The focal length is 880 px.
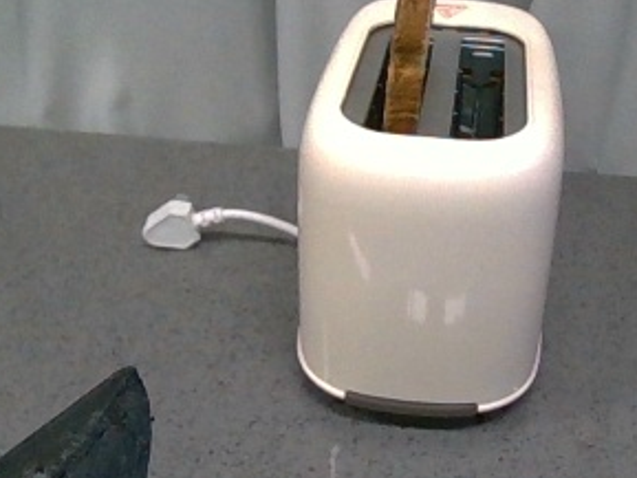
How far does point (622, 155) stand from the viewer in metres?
0.693

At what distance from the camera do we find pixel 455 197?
1.294 feet

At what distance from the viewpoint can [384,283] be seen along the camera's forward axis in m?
0.424

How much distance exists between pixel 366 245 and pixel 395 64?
8.5 centimetres

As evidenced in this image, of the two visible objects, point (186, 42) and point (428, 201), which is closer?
point (428, 201)

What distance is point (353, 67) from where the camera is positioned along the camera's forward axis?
0.472 metres

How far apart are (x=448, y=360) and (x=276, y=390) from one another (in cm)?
10.9

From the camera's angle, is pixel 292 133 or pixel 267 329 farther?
pixel 292 133

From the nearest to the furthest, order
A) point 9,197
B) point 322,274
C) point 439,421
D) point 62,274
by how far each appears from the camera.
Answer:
point 322,274 < point 439,421 < point 62,274 < point 9,197

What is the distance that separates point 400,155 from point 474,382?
0.435 ft

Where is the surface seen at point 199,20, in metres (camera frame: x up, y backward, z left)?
(0.172, -0.710, 0.092)

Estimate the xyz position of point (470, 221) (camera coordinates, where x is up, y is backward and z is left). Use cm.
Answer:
(0.8, -39.9, -7.0)

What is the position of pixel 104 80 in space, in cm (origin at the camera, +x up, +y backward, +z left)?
(13.2, -75.7, 17.5)

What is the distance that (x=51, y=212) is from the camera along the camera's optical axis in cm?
66.8

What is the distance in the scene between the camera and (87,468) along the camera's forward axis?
8.6cm

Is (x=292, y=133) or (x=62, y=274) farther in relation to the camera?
(x=292, y=133)

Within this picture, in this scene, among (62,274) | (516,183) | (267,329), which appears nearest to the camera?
(516,183)

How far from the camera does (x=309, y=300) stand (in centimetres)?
45.8

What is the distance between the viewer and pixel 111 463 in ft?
0.297

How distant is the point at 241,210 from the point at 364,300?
7.98 inches

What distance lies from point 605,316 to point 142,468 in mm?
494

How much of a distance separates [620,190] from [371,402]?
1.073 ft

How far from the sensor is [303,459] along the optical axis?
45.9cm
